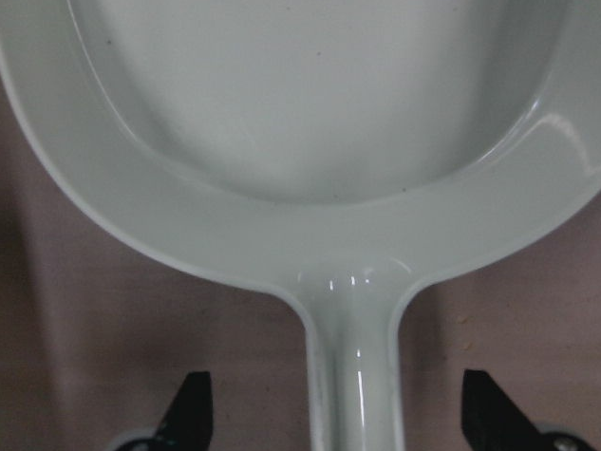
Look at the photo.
What is the distance between the camera and the surface at x=300, y=416, in meters?
0.224
I want to know how far the surface at x=84, y=158 is from the camera. (Unit: meters)
0.152
Can you see whether the surface at x=348, y=271 or the surface at x=492, y=327 is farther from the camera?
surface at x=492, y=327
What's the extra depth of the surface at x=312, y=15 beyond the surface at x=209, y=425, in meters?
0.035
